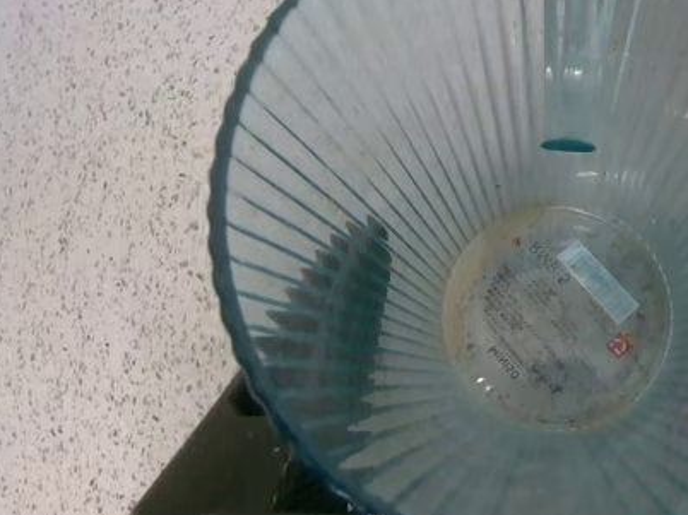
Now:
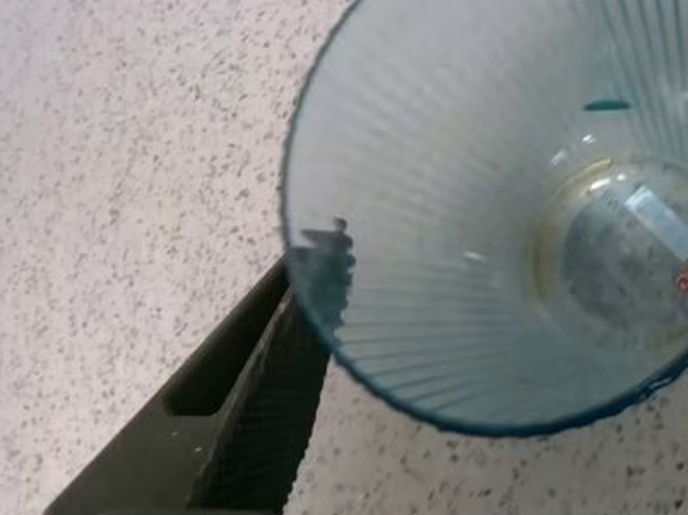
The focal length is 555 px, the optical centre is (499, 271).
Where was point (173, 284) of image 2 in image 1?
[122, 319]
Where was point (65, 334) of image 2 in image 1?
[13, 367]
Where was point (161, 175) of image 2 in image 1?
[111, 203]
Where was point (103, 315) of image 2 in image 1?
[51, 348]
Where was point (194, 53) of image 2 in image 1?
[144, 77]
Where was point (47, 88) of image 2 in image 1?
out of view
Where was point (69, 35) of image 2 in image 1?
[18, 52]
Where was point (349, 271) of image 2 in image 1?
moved
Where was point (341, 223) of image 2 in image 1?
moved
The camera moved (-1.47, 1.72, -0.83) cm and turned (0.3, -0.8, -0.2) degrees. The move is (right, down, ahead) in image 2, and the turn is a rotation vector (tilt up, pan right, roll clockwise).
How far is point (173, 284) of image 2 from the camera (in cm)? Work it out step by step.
In image 1: (122, 319)
Lens distortion: small
Without the rotation = (122, 319) rotated by (-0.3, 0.8, 0.2) degrees = (133, 320)
Disparity in x = 133 - 173 = -40 px
Pixels from centre = 133 - 499 = -366 px
Depth = (focal length · move right - pixels from centre · move ahead) / disparity = (555 · (-1.47) - (-366) · (-0.83)) / (-40) = (-815.85 - 303.78) / (-40) = -1119.63 / (-40) = 28.0 cm
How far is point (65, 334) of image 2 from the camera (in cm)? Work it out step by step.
In image 1: (13, 367)
Lens distortion: small
Without the rotation = (13, 367) rotated by (-0.3, 0.8, 0.2) degrees = (26, 367)
Disparity in x = 26 - 65 = -39 px
Pixels from centre = 26 - 499 = -473 px
Depth = (focal length · move right - pixels from centre · move ahead) / disparity = (555 · (-1.47) - (-473) · (-0.83)) / (-39) = (-815.85 - 392.59) / (-39) = -1208.44 / (-39) = 31.0 cm
